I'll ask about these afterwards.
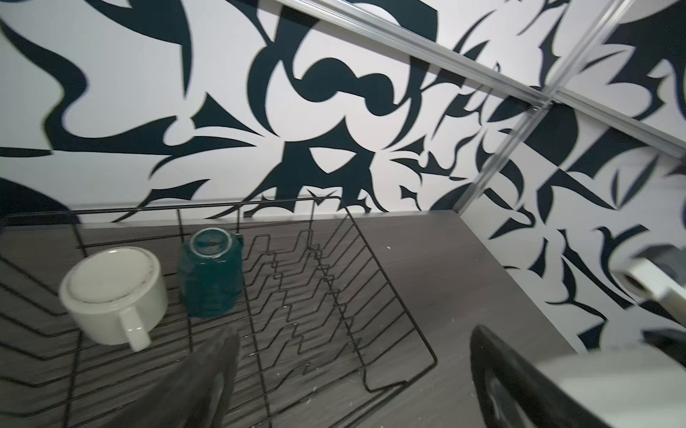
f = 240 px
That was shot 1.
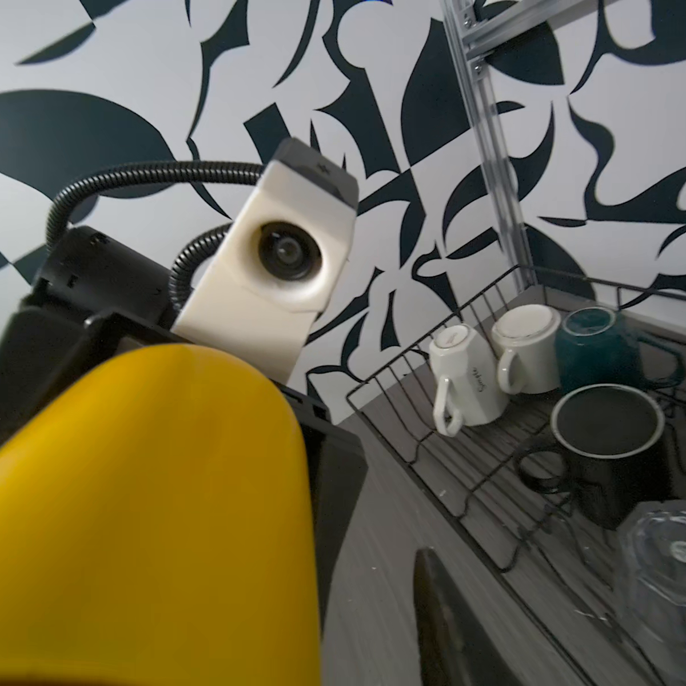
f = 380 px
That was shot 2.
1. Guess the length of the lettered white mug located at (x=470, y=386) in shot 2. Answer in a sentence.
The longest visible dimension of the lettered white mug located at (x=470, y=386) in shot 2 is 125 mm.
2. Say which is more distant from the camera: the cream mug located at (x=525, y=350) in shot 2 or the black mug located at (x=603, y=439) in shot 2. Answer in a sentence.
Between the cream mug located at (x=525, y=350) in shot 2 and the black mug located at (x=603, y=439) in shot 2, the one lying at greater depth is the cream mug.
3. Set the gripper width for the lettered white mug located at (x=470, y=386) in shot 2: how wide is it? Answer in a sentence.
A gripper closing on the lettered white mug located at (x=470, y=386) in shot 2 needs an opening of about 78 mm.
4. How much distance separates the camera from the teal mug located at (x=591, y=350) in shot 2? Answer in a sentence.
Looking through the camera, the teal mug located at (x=591, y=350) in shot 2 is about 374 mm away.
